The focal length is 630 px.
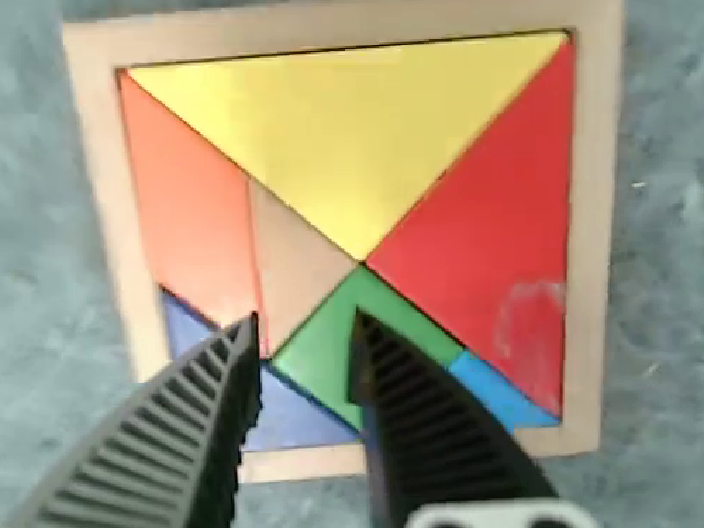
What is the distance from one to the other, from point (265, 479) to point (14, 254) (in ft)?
0.295

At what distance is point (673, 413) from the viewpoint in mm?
177

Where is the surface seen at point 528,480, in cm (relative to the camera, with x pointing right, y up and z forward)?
(2.3, -2.9, 8.6)

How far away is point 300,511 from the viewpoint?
18.8 cm

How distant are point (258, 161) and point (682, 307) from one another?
0.114 metres

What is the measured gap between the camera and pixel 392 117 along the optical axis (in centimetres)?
14.4

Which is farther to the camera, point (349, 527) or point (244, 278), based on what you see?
point (349, 527)

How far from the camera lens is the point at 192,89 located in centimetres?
14.1

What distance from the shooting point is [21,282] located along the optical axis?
6.44 inches

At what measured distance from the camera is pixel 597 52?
0.464 feet

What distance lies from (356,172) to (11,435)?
123mm

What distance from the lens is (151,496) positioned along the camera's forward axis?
81 mm

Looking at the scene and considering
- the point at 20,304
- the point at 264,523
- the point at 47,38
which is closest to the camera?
the point at 47,38

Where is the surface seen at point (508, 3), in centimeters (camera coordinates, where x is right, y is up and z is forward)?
(3.4, 5.7, 13.9)

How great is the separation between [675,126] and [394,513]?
4.61 inches

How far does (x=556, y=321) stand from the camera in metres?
0.163

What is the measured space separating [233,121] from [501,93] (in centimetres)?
6.1

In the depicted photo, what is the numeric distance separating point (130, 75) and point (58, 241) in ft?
0.160

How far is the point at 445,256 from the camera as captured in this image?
0.156 metres

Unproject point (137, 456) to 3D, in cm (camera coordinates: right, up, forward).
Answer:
(-3.0, -2.7, 8.8)

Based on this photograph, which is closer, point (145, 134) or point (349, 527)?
point (145, 134)

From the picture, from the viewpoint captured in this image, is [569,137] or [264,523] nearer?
[569,137]

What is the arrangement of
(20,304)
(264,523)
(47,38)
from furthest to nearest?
(264,523)
(20,304)
(47,38)
